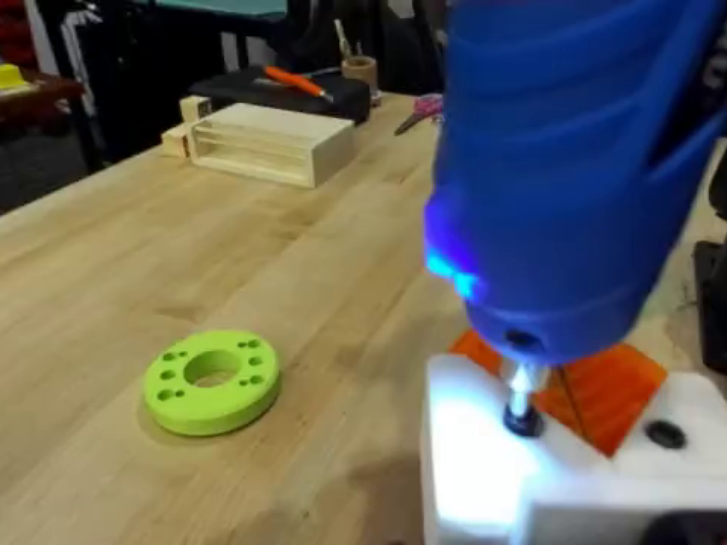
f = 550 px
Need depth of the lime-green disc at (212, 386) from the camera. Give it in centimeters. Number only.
38.4
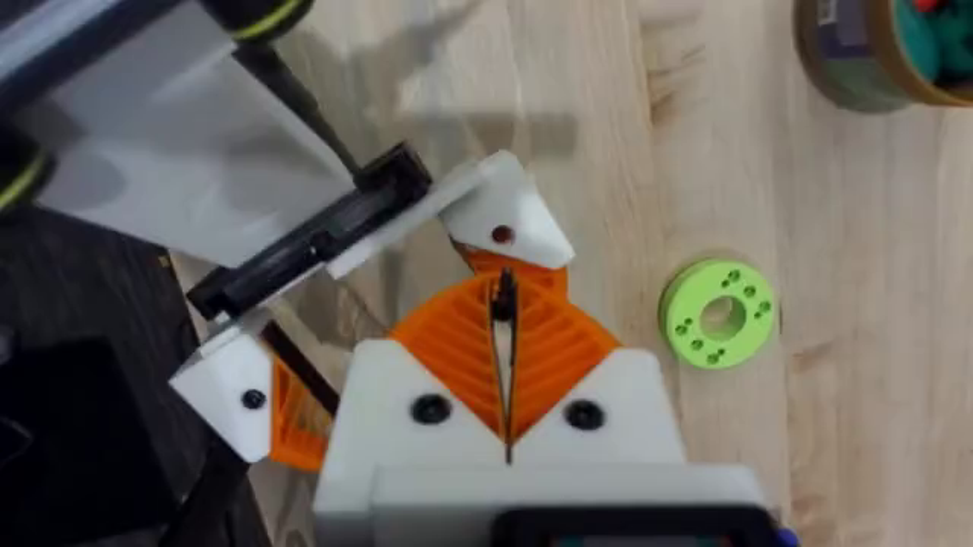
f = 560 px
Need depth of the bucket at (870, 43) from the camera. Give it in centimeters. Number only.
33.5
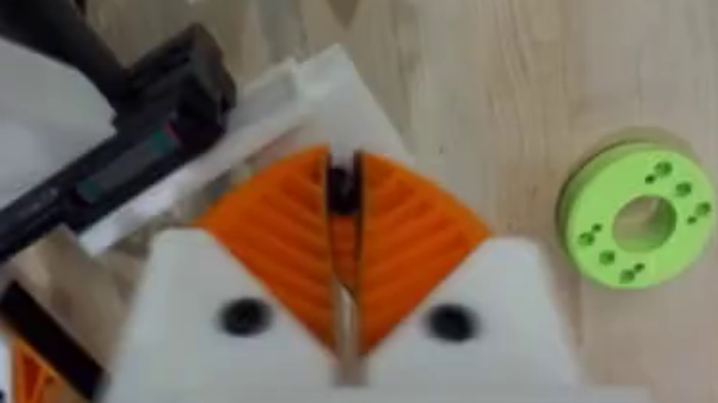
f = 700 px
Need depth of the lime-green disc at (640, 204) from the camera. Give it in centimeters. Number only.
41.7
